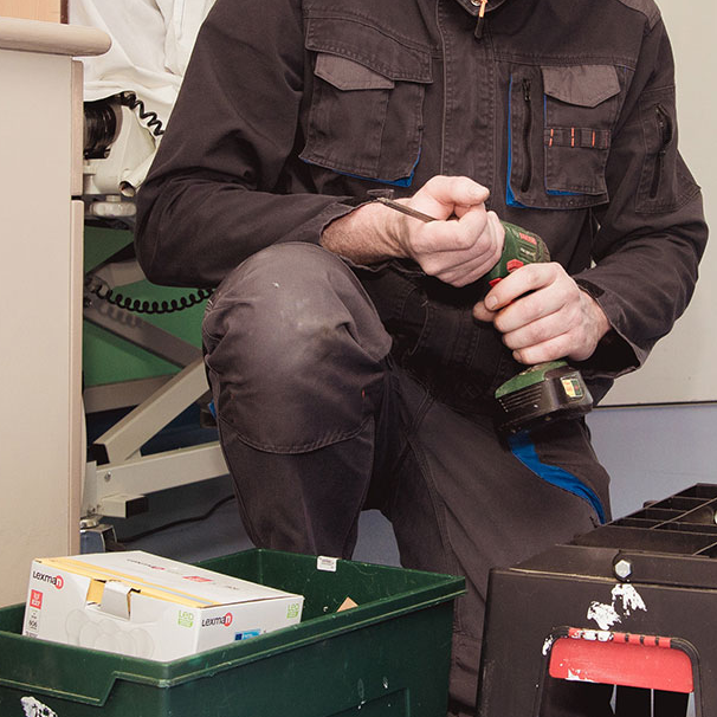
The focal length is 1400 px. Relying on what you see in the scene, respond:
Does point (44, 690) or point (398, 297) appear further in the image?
point (398, 297)

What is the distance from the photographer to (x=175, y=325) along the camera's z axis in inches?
100

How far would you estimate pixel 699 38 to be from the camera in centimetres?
421

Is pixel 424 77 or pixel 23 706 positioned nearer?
pixel 23 706

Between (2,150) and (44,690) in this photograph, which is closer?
(44,690)

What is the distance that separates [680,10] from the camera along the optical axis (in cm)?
417

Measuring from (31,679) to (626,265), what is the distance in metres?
0.86

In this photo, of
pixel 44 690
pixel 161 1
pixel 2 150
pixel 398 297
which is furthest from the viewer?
pixel 161 1

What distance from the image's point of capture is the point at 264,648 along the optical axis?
1069 mm

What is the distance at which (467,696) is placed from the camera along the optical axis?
58.8 inches

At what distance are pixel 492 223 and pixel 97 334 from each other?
1.28m

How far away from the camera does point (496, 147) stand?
1639mm

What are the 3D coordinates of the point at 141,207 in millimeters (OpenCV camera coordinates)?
(-245, -171, 1591)

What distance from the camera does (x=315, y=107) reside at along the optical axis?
162 cm

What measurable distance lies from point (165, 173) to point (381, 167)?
248 millimetres

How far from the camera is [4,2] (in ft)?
5.79

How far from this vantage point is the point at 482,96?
164cm

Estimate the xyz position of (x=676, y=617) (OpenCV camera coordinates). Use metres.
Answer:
(0.25, 0.20, 1.10)

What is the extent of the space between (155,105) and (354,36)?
2.18ft

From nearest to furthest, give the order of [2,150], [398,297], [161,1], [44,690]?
1. [44,690]
2. [2,150]
3. [398,297]
4. [161,1]

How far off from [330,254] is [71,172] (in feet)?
0.90

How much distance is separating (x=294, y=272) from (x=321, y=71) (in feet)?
1.04

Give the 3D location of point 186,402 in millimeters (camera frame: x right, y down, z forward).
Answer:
(-305, 78, 2512)
